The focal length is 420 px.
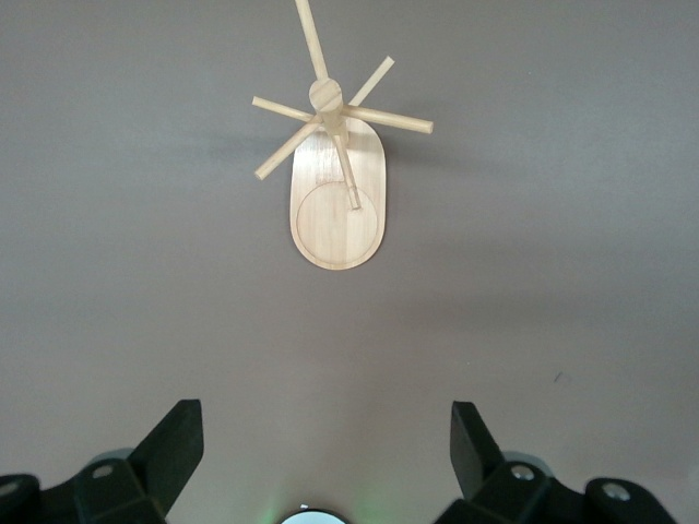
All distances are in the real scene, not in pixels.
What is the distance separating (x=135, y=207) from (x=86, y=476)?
1.959 feet

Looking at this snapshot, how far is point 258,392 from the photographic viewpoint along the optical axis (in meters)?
0.676

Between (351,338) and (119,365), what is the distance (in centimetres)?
37.1

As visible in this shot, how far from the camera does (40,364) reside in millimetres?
669

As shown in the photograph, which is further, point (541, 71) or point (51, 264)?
point (51, 264)

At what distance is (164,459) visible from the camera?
0.121 metres

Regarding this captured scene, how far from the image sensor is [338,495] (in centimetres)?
70.8

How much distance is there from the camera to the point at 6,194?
2.038 ft

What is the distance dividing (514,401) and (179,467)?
2.117 ft

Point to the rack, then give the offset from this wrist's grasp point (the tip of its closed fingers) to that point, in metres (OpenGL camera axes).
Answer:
(327,97), offset (-0.009, 0.189, -0.153)

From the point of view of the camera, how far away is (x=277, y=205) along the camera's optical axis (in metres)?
0.622

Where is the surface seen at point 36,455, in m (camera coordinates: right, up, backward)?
(-0.526, -0.315, -0.698)

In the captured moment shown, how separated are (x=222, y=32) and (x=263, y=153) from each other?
0.172 metres

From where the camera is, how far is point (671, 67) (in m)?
0.585

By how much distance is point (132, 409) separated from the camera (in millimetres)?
683

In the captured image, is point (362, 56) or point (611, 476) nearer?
point (362, 56)

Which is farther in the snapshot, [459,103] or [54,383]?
[54,383]

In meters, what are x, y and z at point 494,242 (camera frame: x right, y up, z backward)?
(0.210, 0.035, -0.630)
